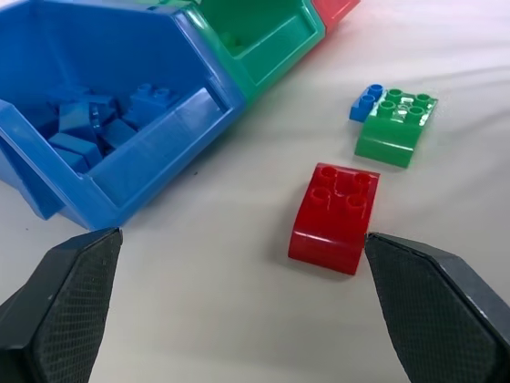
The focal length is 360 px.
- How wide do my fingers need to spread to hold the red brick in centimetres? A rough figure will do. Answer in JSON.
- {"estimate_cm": 3}
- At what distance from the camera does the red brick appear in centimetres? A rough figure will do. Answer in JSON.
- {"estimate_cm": 17}
